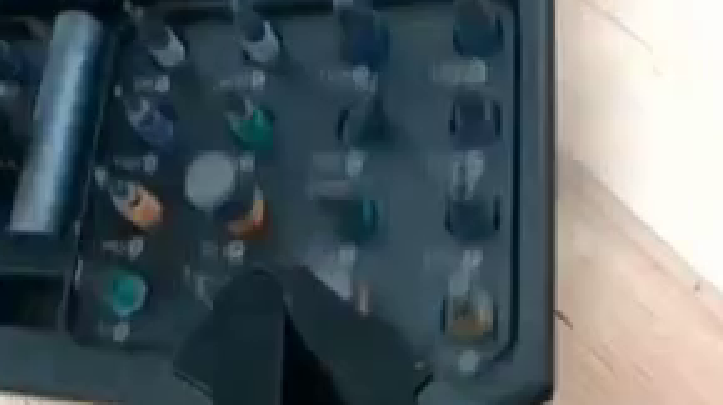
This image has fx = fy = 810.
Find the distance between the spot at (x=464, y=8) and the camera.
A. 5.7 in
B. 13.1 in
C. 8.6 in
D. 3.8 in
A. 5.7 in
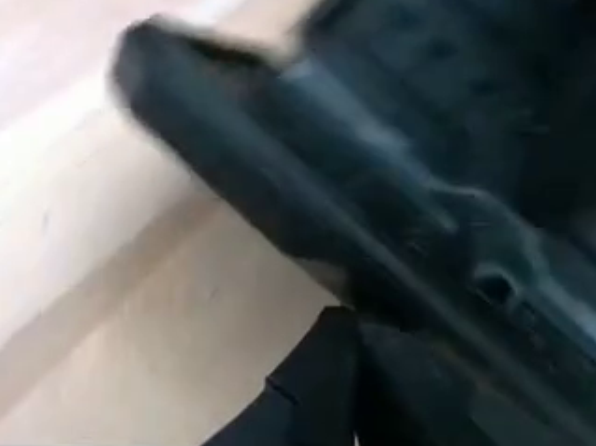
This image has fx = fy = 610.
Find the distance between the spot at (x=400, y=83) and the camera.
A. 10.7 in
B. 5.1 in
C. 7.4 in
B. 5.1 in
